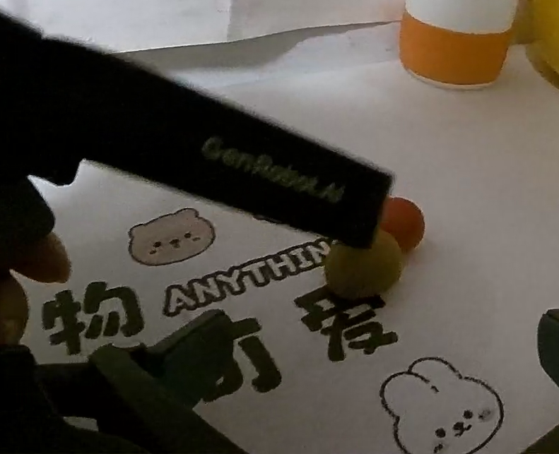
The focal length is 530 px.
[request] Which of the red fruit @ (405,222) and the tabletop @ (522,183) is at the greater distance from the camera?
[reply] the tabletop
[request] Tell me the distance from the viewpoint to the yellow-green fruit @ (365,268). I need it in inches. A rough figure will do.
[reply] about 7 inches
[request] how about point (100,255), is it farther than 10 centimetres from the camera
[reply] yes
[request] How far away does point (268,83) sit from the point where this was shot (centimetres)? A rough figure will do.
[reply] about 34 centimetres
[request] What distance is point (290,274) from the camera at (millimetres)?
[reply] about 212 millimetres
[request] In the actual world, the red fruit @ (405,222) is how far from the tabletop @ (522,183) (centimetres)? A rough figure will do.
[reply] about 9 centimetres
